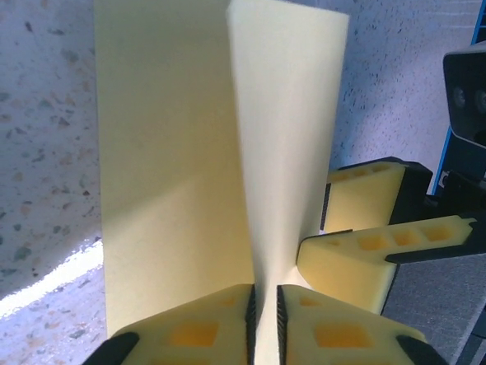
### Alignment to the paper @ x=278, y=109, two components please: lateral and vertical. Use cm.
I'd say 0 cm to the right and 4 cm up.

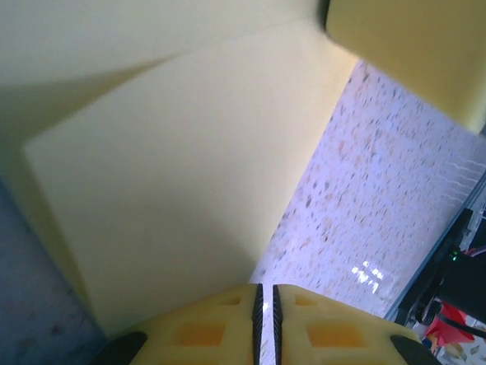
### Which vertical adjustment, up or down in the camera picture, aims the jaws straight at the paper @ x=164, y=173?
Up, in the image.

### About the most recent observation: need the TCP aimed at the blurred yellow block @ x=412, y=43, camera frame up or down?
Shift up, then it points at the blurred yellow block @ x=412, y=43.

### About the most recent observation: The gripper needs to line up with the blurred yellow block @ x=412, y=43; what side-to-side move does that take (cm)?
3 cm to the right, more or less.

